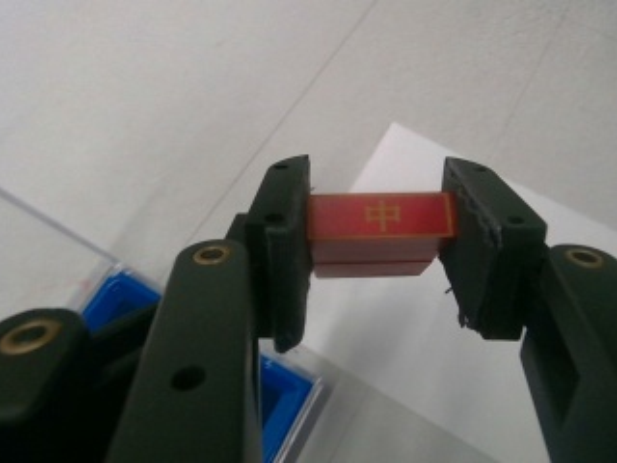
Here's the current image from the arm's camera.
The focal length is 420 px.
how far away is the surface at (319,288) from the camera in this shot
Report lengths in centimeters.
16.6 cm

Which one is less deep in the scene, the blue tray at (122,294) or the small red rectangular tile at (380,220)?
the small red rectangular tile

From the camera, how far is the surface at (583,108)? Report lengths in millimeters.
190 mm

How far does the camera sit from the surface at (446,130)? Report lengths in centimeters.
19.0 cm

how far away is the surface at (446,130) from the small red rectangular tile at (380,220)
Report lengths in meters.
0.111 m

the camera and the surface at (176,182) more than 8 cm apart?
yes

